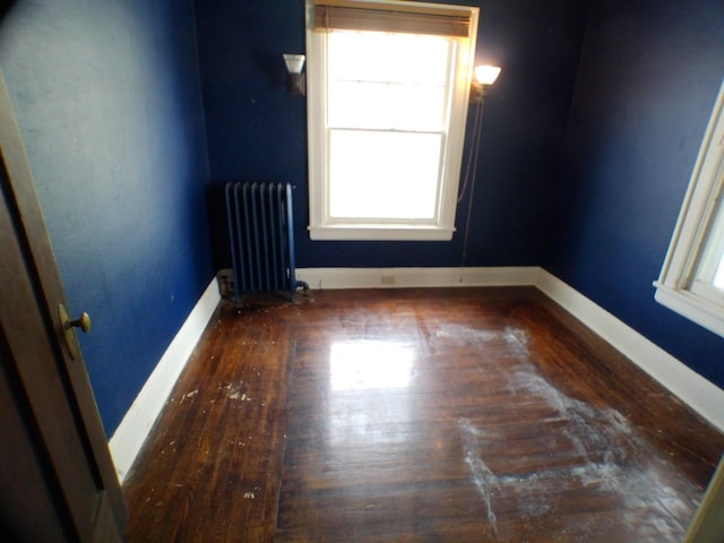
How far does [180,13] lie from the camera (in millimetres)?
2455

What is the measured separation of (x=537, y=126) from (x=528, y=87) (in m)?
0.33

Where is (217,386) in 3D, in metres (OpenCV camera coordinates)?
(-0.83, 0.66, 2.17)

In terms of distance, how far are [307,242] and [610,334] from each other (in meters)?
2.50

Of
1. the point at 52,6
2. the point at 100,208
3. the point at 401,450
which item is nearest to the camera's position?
the point at 52,6

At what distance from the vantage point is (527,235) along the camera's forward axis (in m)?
3.58

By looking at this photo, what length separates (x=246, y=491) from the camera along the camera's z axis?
1.56m

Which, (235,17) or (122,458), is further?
(235,17)

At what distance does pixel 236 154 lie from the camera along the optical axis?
307 centimetres

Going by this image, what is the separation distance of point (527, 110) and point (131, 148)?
298 cm

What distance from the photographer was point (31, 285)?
795mm

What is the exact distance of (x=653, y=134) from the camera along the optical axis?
2.39 meters

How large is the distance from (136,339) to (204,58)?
2.19 m

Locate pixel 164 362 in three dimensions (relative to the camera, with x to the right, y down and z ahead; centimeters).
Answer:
(-109, 50, 207)

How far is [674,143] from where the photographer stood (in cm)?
224

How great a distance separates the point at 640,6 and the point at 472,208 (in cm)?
173

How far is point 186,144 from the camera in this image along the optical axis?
2.55 meters

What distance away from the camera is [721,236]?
2059mm

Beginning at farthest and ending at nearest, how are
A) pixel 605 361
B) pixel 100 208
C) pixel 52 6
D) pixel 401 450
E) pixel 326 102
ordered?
1. pixel 326 102
2. pixel 605 361
3. pixel 401 450
4. pixel 100 208
5. pixel 52 6

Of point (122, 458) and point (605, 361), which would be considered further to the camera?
point (605, 361)

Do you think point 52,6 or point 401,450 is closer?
point 52,6

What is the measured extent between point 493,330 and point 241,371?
1.84 meters

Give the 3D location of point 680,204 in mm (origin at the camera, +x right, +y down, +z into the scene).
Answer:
(1872, -396, 2203)
